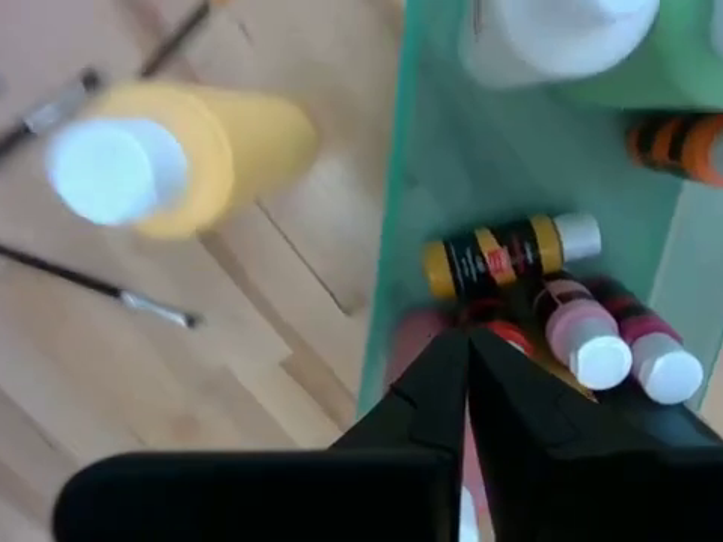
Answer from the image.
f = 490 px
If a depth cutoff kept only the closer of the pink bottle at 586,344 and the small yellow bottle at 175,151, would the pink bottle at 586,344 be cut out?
yes
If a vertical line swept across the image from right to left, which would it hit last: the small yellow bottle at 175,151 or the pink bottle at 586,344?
the small yellow bottle
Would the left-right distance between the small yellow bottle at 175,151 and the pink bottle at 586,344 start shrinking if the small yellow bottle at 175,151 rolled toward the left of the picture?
no
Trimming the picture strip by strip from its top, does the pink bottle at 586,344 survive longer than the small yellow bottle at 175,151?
yes
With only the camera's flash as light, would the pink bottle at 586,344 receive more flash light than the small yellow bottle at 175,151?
no
